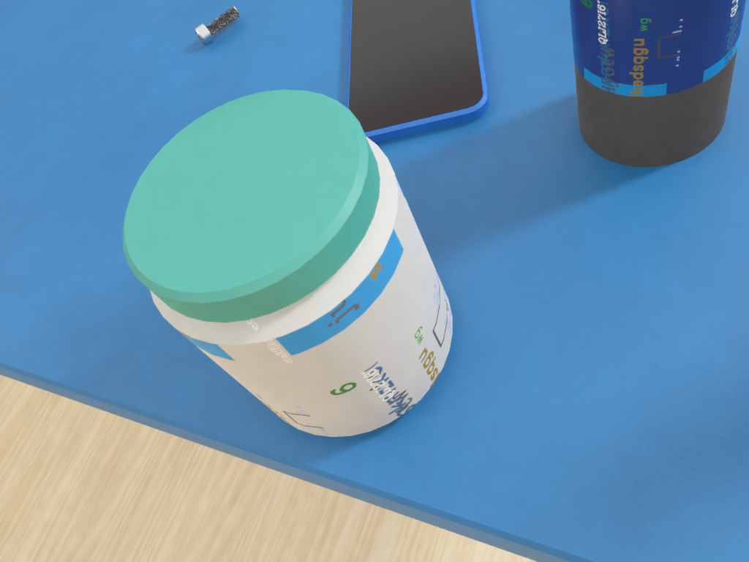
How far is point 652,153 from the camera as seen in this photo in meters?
0.267

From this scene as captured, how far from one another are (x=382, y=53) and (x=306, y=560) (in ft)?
3.223

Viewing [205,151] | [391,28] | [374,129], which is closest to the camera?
[205,151]

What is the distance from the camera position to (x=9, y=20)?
1.799 feet

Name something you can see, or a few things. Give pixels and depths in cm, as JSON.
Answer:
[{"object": "jar", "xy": [292, 261], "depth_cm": 16.8}]

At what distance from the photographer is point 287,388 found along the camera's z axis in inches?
8.24

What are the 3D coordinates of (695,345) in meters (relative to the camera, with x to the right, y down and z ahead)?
(0.113, 0.023, 0.229)

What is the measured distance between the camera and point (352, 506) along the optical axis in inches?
45.09

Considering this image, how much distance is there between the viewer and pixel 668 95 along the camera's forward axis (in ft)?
0.792

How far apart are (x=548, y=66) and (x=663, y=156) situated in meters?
0.085

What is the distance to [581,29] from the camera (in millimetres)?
240

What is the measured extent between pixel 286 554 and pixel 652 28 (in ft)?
3.624

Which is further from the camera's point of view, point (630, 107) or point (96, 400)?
point (96, 400)

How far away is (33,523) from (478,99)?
4.564 ft

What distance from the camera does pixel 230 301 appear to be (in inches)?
6.72

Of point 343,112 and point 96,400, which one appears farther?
point 96,400

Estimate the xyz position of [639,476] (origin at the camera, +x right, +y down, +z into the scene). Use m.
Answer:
(0.087, 0.064, 0.212)

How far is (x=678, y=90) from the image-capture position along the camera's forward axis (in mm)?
239
